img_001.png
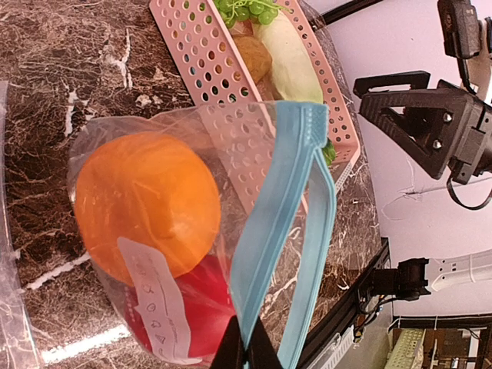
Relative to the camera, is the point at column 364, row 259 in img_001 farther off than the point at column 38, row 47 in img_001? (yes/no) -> Yes.
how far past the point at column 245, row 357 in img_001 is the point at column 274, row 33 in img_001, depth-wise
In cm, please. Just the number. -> 22
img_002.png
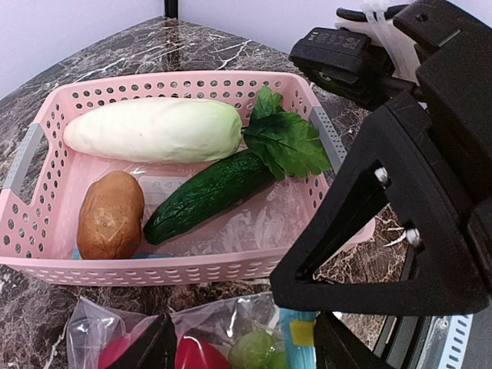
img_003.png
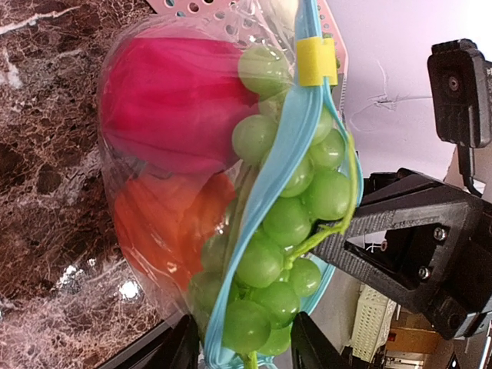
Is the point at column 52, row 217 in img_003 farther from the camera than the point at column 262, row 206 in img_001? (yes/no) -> Yes.
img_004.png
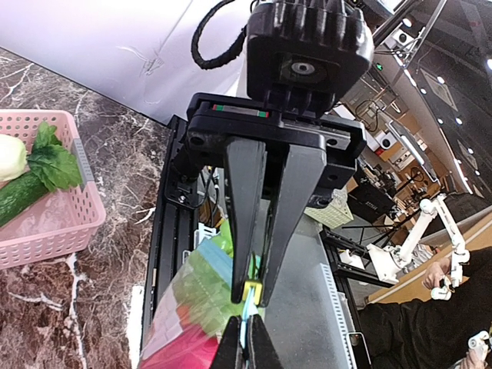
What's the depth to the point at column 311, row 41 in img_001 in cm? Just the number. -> 34
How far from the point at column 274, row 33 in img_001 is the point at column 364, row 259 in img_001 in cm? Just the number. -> 49
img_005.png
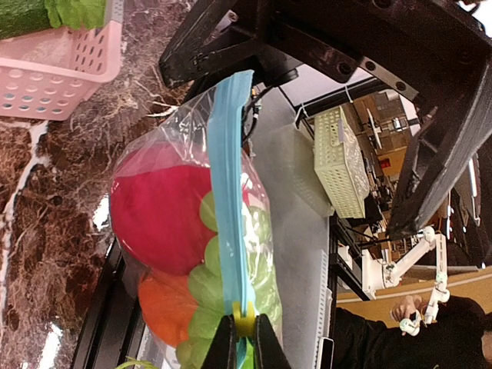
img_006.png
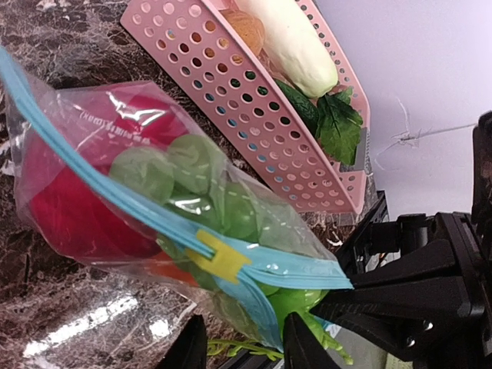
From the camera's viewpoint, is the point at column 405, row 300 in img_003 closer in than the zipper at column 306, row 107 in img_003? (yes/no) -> No.
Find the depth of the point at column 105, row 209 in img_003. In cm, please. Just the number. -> 15
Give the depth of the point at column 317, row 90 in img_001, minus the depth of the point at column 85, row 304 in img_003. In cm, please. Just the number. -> 16
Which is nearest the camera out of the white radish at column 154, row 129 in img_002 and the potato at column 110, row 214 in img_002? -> potato
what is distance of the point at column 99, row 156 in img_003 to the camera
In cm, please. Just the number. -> 15
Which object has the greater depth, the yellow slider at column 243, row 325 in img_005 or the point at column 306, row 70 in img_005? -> point at column 306, row 70 in img_005
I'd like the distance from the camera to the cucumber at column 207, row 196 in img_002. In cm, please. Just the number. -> 23
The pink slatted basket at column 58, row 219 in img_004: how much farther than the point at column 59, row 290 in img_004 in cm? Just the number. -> 5
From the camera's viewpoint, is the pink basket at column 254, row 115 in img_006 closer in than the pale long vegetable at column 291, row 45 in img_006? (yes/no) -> Yes.
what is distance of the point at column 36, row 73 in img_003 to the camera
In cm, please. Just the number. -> 11
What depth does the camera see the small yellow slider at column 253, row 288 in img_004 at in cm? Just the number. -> 11
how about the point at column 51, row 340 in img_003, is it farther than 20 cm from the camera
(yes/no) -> No.
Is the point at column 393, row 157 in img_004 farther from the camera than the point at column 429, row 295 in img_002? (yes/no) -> Yes.
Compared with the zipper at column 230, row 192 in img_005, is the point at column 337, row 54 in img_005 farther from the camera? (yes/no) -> Yes.
